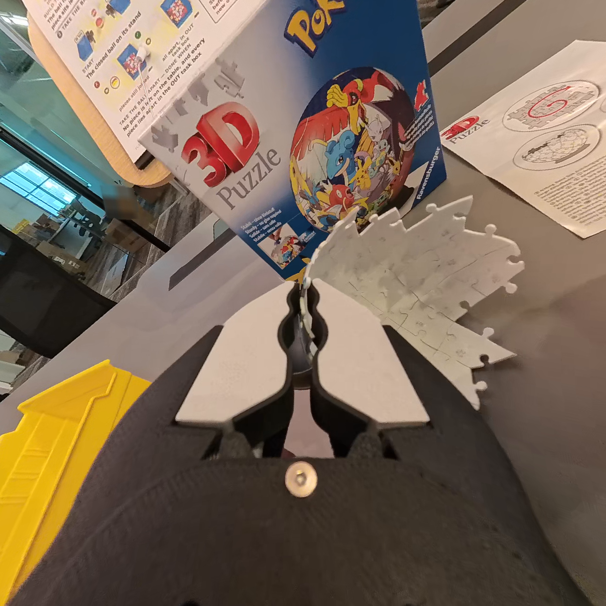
depth check: the surface at (537, 490) vs the surface at (52, 50), which is farther
Answer:
The surface at (52, 50)
The surface at (477, 245) is how far from the surface at (373, 239)?
Answer:
About 2.4 in
Find which of the surface at (47, 328) and the surface at (48, 506) lies farther from the camera.
Answer:
The surface at (47, 328)
How far away from the viewer does the surface at (373, 239) sit?
Answer:
About 6.6 in
distance camera the surface at (545, 100)
Answer:
About 9.5 in
Report the depth value at the surface at (477, 245).
Answer:
About 6.1 in
